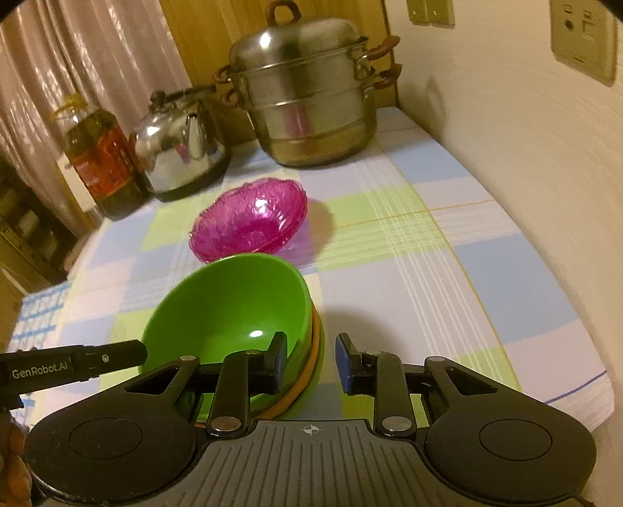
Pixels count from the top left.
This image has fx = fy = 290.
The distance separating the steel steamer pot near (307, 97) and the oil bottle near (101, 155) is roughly 49.2 cm.
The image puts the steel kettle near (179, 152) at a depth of 55.1 cm.
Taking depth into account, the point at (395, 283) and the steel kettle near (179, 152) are 51.4 cm apart.
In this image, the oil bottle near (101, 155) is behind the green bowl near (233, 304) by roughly 29.8 cm.
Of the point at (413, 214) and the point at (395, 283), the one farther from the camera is the point at (413, 214).
